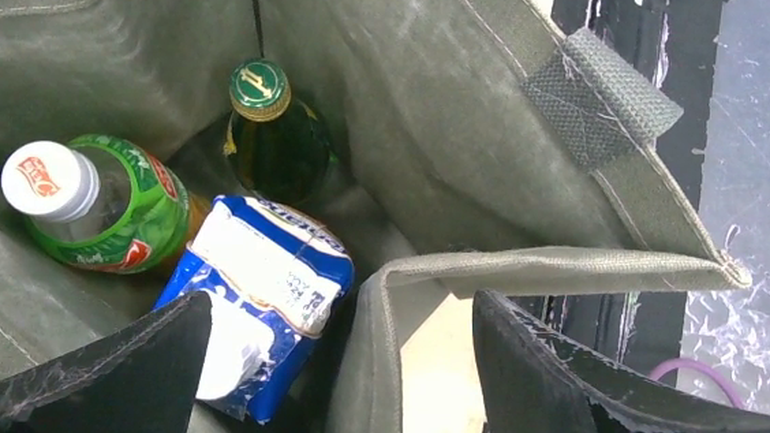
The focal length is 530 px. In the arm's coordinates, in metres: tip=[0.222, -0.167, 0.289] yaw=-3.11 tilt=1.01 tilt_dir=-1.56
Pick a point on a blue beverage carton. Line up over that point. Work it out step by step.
Blue beverage carton: pixel (273, 271)
Going straight down, the gripper lands at: (342, 304)
Gap right in the picture ≈ -0.025 m
Gap up in the picture ≈ 0.012 m
Picture right, in the arm's axes = (cos(yaw), sin(yaw)) = (cos(-3.11), sin(-3.11)) = (-1.000, -0.032)
Picture up, in the arm's axes = (-sin(yaw), cos(yaw)) = (0.032, -1.000)
Move = gap right · picture right + gap up · picture up = -0.025 · (-1.000, -0.032) + 0.012 · (0.032, -1.000) = (0.025, -0.011) m
Goal = tip + move = (0.222, -0.167) + (0.025, -0.011) = (0.247, -0.178) m
Length of the move = √(0.025² + (-0.011)²) = 0.027 m
Lined up before the move (within 0.02 m)? 0.027 ≥ 0.02, so no
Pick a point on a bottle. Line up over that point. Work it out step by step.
Bottle: pixel (276, 146)
Going straight down, the gripper lands at: (342, 304)
Gap right in the picture ≈ -0.040 m
Gap up in the picture ≈ 0.090 m
Picture right, in the arm's axes = (cos(yaw), sin(yaw)) = (cos(-3.11), sin(-3.11)) = (-1.000, -0.032)
Picture up, in the arm's axes = (-sin(yaw), cos(yaw)) = (0.032, -1.000)
Move = gap right · picture right + gap up · picture up = -0.040 · (-1.000, -0.032) + 0.090 · (0.032, -1.000) = (0.043, -0.089) m
Goal = tip + move = (0.222, -0.167) + (0.043, -0.089) = (0.265, -0.256) m
Length of the move = √(0.043² + (-0.089)²) = 0.099 m
Lined up before the move (within 0.02 m)? 0.099 ≥ 0.02, so no
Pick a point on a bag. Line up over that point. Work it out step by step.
Bag: pixel (494, 134)
Going straight down, the gripper lands at: (342, 304)
Gap right in the picture ≈ 0.061 m
Gap up in the picture ≈ 0.069 m
Picture right, in the arm's axes = (cos(yaw), sin(yaw)) = (cos(-3.11), sin(-3.11)) = (-1.000, -0.032)
Picture up, in the arm's axes = (-sin(yaw), cos(yaw)) = (0.032, -1.000)
Move = gap right · picture right + gap up · picture up = 0.061 · (-1.000, -0.032) + 0.069 · (0.032, -1.000) = (-0.059, -0.071) m
Goal = tip + move = (0.222, -0.167) + (-0.059, -0.071) = (0.163, -0.238) m
Length of the move = √((-0.059)² + (-0.071)²) = 0.092 m
Lined up before the move (within 0.02 m)? 0.092 ≥ 0.02, so no
